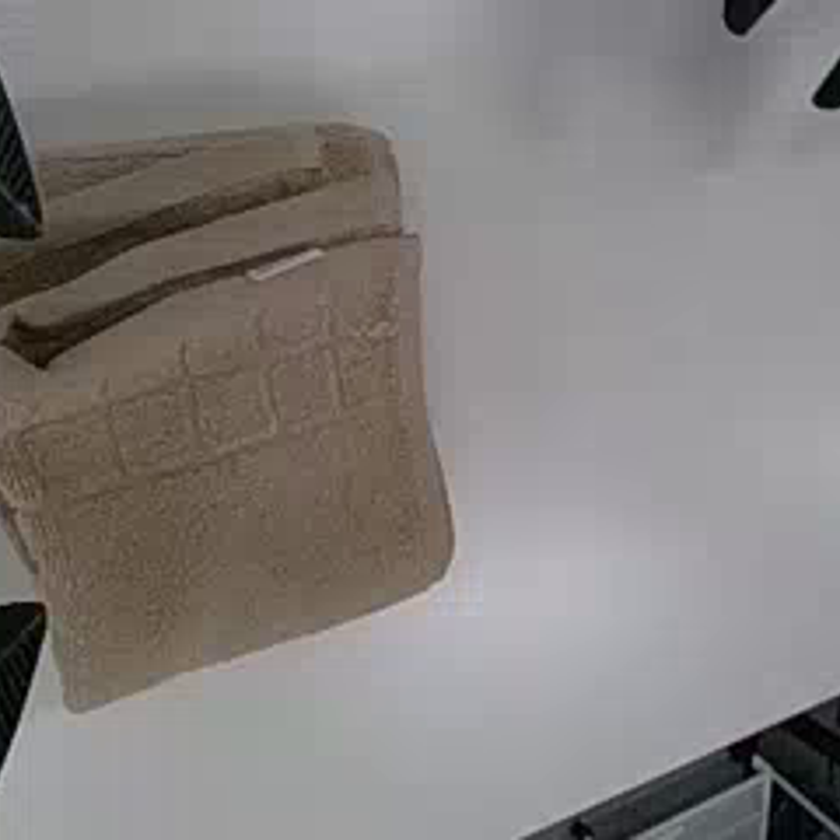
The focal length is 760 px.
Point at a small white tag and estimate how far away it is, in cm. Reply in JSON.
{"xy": [309, 253], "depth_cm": 26.6}
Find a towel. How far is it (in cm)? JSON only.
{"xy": [166, 355], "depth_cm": 25.9}
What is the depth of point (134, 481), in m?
0.264
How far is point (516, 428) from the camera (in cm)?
38.8
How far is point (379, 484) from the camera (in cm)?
31.2
